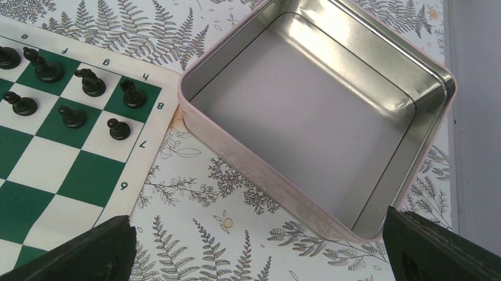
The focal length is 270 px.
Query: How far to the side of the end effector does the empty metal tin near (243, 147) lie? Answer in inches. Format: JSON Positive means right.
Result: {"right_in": -0.6}
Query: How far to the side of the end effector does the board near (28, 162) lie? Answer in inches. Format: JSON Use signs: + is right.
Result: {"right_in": -7.2}
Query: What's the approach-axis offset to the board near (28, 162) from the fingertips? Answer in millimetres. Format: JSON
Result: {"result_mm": 101}
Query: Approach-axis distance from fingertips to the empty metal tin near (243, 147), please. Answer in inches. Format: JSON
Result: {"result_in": 3.7}
